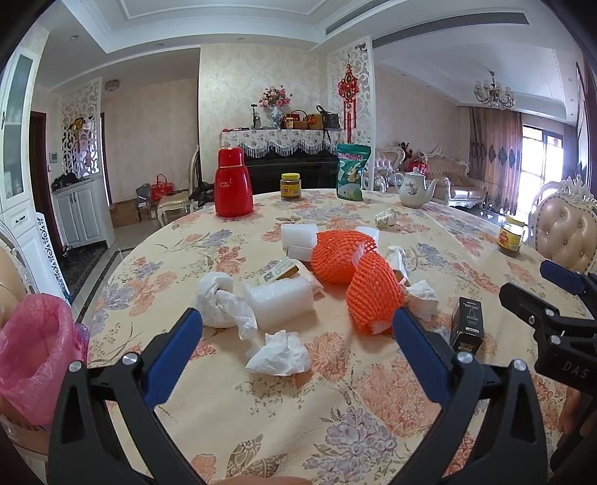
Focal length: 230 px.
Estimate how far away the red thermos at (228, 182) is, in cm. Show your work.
Physical size ≈ 12.7 cm
Endpoints: (213, 184), (250, 181)
Size in the image = √((250 − 213)² + (184 − 181)²) = 37 px
Distance from the camera = focal length × physical size / size in the image = 230 × 12.7 / 37 = 78.9 cm
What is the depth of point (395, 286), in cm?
28.9
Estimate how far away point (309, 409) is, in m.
0.183
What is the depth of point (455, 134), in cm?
408.9
